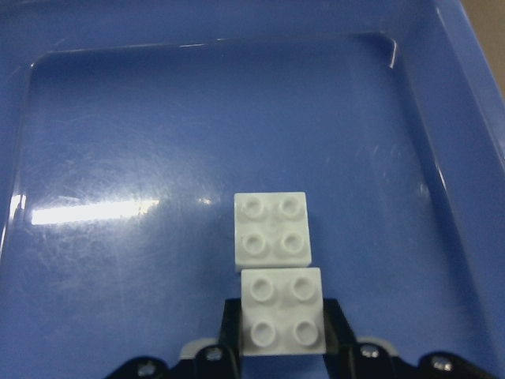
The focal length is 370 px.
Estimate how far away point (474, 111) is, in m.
0.174
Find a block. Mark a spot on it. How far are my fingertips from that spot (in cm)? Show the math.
Where the fingertips would meet: pixel (281, 321), depth ≈ 16.0 cm
Block: pixel (282, 323), depth ≈ 14.3 cm
Ahead = object depth − fingertip depth = 14.3 − 16.0 = -1.7 cm
Right of the fingertips ≈ -0.1 cm
Down from the fingertips ≈ -0.6 cm
Total distance = √(ahead² + right² + down²) = √((-1.7)² + (-0.1)² + (-0.6)²) = 1.8 cm
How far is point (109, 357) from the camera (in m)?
0.156
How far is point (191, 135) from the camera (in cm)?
19.8
